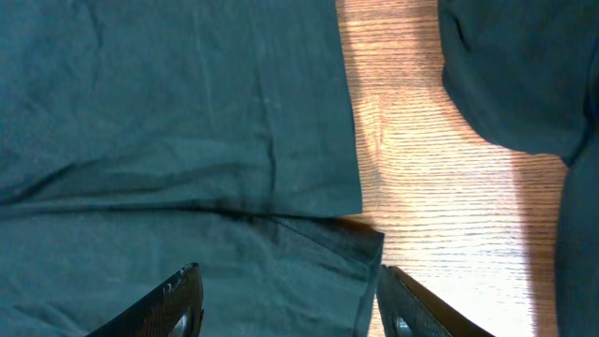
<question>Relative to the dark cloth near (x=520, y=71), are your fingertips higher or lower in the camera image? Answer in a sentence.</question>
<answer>The fingertips are lower in the camera image.</answer>
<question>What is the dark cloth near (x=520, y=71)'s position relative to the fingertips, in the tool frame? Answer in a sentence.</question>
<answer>The fingertips will meet the dark cloth near (x=520, y=71) after a gripper-frame move of 114 mm to the right, 52 mm up and 90 mm forward.</answer>
